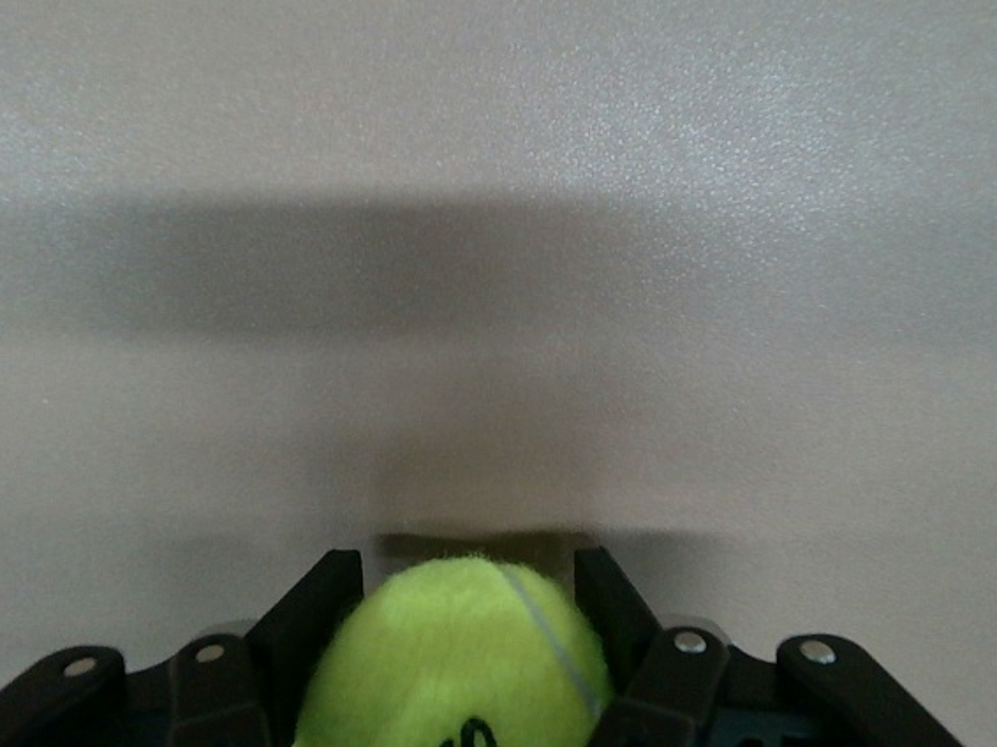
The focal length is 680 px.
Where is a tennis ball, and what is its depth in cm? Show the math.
Location: (458, 658)
Edges: (326, 650), (603, 650)
Size in the image = 603 - 326 = 277 px
Physical size ≈ 4.9 cm
Distance = focal length · physical size / size in the image = 680 · 4.9 / 277 = 12.0 cm
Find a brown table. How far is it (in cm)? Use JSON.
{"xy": [509, 133], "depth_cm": 13.4}
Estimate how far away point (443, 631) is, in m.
0.118
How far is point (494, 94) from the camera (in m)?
0.132
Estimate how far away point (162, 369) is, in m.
0.145
